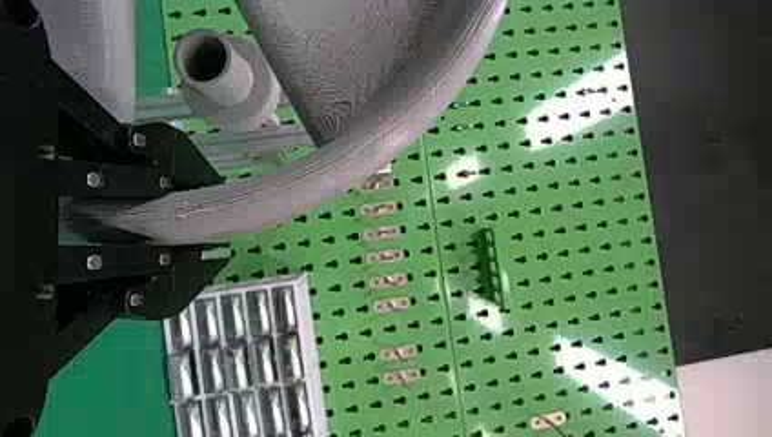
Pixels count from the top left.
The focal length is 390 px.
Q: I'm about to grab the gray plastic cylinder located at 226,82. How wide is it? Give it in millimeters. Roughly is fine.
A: 75
